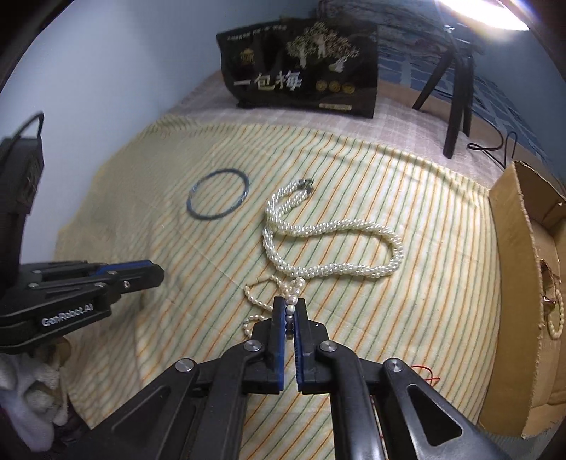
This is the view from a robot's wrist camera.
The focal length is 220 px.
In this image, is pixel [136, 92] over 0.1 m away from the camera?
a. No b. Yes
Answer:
b.
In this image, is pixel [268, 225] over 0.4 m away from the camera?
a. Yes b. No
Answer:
b.
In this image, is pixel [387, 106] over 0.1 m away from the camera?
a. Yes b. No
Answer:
a.
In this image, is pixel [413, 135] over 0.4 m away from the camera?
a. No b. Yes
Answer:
a.
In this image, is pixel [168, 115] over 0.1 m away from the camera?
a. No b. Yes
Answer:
b.
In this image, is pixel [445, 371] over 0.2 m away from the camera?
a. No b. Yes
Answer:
a.
